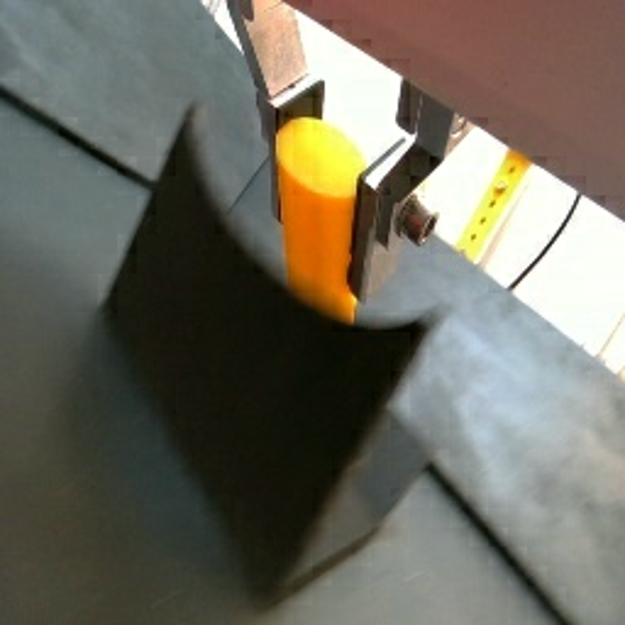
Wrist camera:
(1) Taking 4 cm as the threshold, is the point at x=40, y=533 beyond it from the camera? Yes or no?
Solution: yes
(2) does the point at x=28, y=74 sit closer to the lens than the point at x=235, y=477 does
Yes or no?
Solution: no
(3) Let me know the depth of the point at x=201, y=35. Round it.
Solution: 45 cm
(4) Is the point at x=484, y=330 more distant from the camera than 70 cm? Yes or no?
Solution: no
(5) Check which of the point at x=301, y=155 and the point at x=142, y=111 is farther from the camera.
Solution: the point at x=142, y=111
